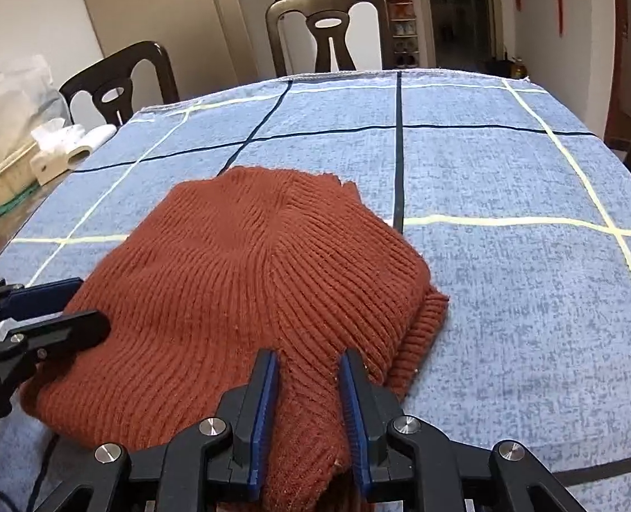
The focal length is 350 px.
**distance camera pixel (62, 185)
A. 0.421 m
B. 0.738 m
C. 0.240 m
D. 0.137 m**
A

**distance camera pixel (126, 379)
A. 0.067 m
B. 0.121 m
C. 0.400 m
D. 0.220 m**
B

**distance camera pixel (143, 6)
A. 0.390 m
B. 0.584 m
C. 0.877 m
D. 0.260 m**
C

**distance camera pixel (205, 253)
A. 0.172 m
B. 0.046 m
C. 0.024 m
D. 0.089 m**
A

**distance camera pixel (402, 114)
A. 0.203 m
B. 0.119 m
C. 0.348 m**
C

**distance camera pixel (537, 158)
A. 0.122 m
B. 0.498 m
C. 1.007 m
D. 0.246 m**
D

